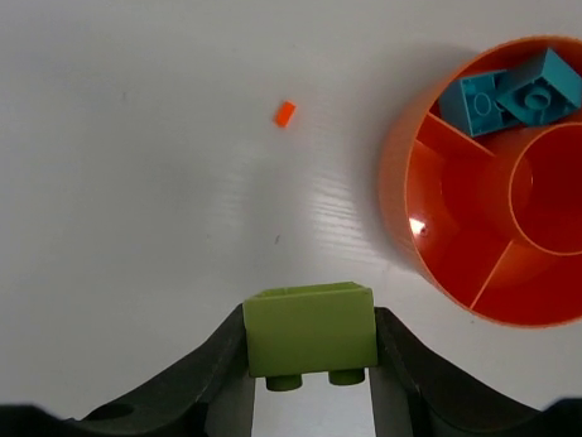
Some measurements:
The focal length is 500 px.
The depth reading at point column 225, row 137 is 33 cm.
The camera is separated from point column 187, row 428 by 7 cm.
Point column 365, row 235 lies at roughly 34 cm from the camera.
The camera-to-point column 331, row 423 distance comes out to 35 cm.
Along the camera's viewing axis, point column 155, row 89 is 33 cm out.
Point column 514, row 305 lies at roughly 29 cm from the camera.
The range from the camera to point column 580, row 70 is 26 cm.
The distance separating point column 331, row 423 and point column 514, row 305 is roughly 16 cm.
